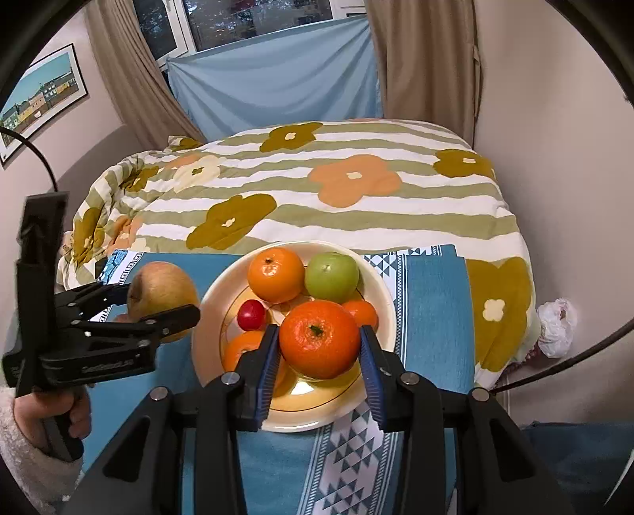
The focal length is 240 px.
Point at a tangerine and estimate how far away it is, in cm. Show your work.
Position in the image: (320, 338)
Opposite edges: (284, 357), (354, 322)
Size in pixels = sqrt((354 - 284)**2 + (357 - 322)**2) = 78 px
Actual size ~ 3.6 cm
Depth = focal length * actual size / size in pixels = 240 * 3.6 / 78 = 11.1 cm
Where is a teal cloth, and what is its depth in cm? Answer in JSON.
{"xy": [329, 469], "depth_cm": 15.7}
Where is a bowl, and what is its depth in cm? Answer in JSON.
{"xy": [302, 405], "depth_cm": 19.2}
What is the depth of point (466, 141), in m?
0.964
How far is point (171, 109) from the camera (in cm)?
112.8
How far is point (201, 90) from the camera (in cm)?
110.6
